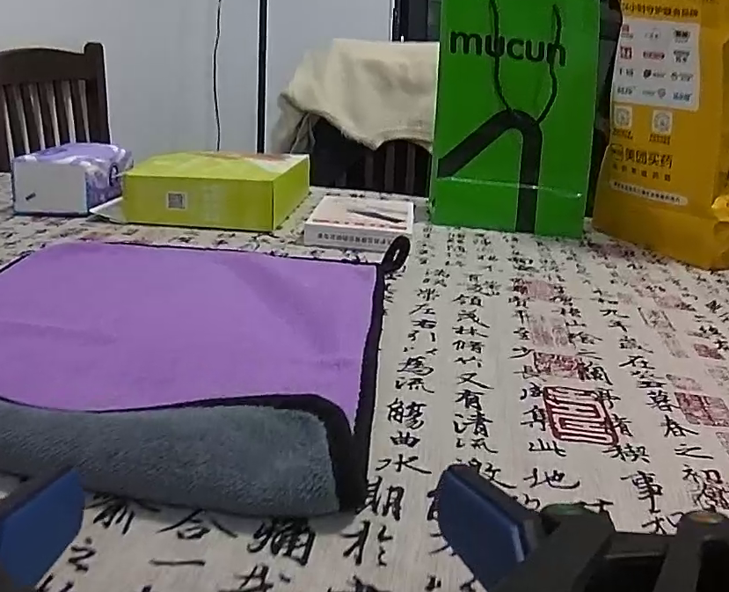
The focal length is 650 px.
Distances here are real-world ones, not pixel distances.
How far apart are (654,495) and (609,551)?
0.624 ft

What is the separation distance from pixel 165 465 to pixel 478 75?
0.555 m

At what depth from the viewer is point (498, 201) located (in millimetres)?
689

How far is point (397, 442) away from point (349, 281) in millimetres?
195

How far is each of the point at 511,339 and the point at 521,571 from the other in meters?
0.334

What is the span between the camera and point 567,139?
0.658 meters

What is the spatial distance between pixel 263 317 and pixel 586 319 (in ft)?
0.747

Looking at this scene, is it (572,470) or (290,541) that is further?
(572,470)

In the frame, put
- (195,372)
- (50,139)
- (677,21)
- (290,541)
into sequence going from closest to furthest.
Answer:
(290,541) < (195,372) < (677,21) < (50,139)

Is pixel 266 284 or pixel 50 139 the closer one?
pixel 266 284

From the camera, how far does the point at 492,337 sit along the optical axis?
40.3 cm

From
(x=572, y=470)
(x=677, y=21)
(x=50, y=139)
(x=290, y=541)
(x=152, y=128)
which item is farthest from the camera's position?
(x=152, y=128)

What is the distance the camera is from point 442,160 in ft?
2.250

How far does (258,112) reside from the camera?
6.256 feet

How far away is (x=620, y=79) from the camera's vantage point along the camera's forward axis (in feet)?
2.109

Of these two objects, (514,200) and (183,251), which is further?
(514,200)

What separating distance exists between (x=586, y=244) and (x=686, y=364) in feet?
0.984

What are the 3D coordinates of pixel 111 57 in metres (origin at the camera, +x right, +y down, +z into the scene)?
(-0.592, -0.582, 1.417)

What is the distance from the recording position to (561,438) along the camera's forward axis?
0.953 ft

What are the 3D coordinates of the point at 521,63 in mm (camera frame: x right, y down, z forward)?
(169, -240, 640)

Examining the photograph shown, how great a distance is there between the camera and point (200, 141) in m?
1.894

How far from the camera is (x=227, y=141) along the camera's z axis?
6.288 ft

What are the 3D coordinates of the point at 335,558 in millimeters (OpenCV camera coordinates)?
(-8, 87, 206)
